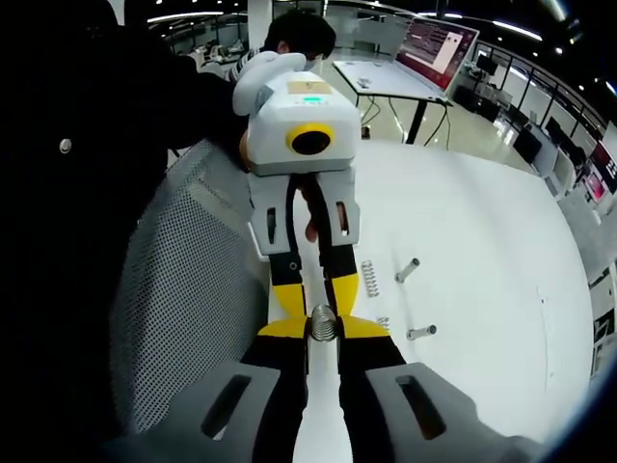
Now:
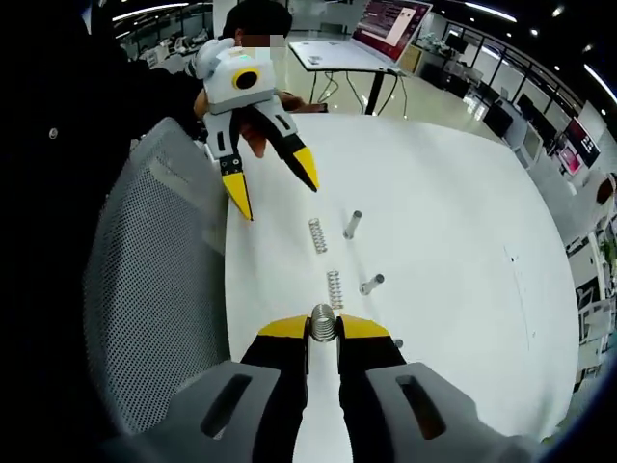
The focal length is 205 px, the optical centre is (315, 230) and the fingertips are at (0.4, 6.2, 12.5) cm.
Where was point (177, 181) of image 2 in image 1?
[219, 204]
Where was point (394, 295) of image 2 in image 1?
[438, 341]
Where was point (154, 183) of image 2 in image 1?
[194, 209]
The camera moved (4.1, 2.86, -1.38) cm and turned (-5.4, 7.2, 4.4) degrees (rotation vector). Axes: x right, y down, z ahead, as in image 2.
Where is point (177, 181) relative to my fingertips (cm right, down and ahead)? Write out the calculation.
Same point in image 1: (219, 204)
Lens distortion: too large to triangulate
Estimated depth ≈ 23.5 cm
Right of the camera ≈ -19.4 cm
Down from the camera ≈ -6.8 cm
Offset = (right, down, depth) - fingertips = (-19.4, -6.8, 23.5) - (0.4, 6.2, 12.5) = (-19.8, -13.0, 11.0) cm
Between the fingers? no
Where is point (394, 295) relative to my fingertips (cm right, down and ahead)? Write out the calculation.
Same point in image 1: (438, 341)
Lens distortion: too large to triangulate
Estimated depth ≈ 26.7 cm
Right of the camera ≈ 11.3 cm
Down from the camera ≈ 9.4 cm
Offset = (right, down, depth) - fingertips = (11.3, 9.4, 26.7) - (0.4, 6.2, 12.5) = (10.9, 3.2, 14.2) cm
Between the fingers? no
